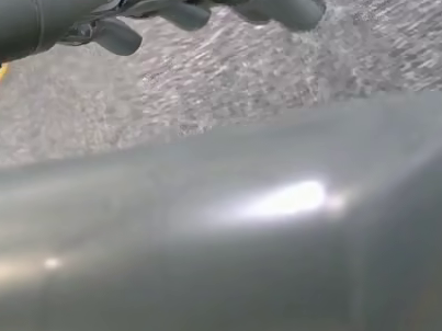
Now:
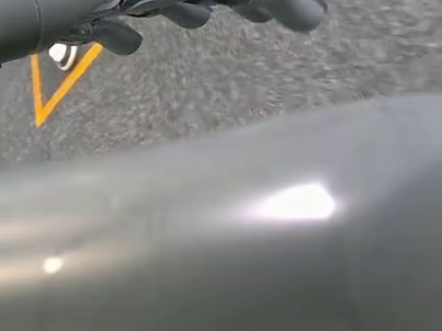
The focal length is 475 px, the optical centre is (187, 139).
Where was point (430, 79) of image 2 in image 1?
[433, 64]
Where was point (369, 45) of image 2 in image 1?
[371, 27]
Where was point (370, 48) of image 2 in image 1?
[372, 30]
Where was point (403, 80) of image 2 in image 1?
[404, 64]
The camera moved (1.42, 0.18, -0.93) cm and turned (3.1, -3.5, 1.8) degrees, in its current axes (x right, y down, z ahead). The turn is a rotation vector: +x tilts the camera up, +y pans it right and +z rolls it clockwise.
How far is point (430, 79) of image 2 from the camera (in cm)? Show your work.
In image 1: (433, 64)
Lens distortion: small
With the camera's turn undone = (433, 64) rotated by (-3.1, 3.5, -1.8) degrees = (467, 80)
Shift in x = 467 - 430 = 37 px
Pixels from centre = 467 - 187 = 280 px
Depth = (focal length * move right - pixels from centre * move ahead) / shift = (475 * 1.42 - 280 * (-0.93)) / 37 = (674.5 - (-260.4)) / 37 = 934.9 / 37 = 25.3 cm
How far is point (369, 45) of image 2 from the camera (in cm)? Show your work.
In image 1: (371, 27)
Lens distortion: small
With the camera's turn undone = (371, 27) rotated by (-3.1, 3.5, -1.8) degrees = (400, 45)
Shift in x = 400 - 369 = 31 px
Pixels from centre = 400 - 187 = 213 px
Depth = (focal length * move right - pixels from centre * move ahead) / shift = (475 * 1.42 - 213 * (-0.93)) / 31 = (674.5 - (-198.09)) / 31 = 872.59 / 31 = 28.1 cm
